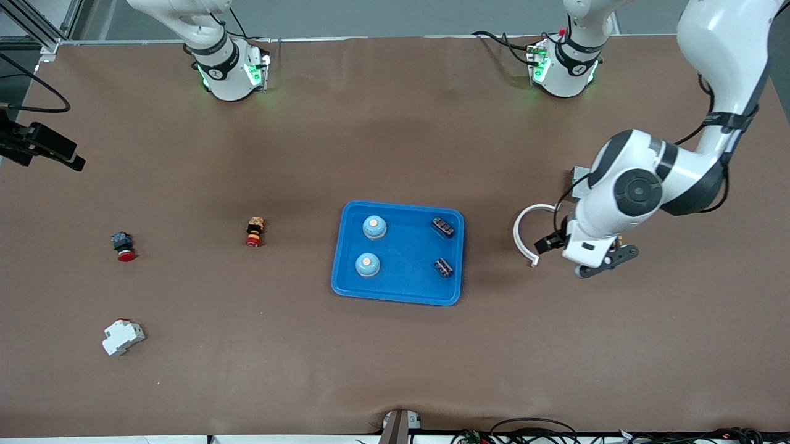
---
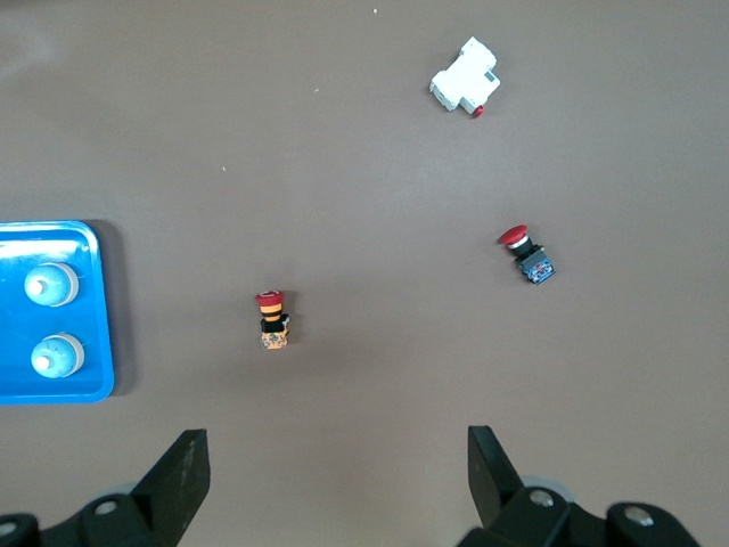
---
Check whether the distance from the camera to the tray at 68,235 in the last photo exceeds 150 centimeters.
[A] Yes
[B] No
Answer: [B] No
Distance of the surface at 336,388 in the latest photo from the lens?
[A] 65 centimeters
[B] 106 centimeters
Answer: [A] 65 centimeters
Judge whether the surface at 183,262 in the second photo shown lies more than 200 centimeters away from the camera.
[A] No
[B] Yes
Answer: [A] No
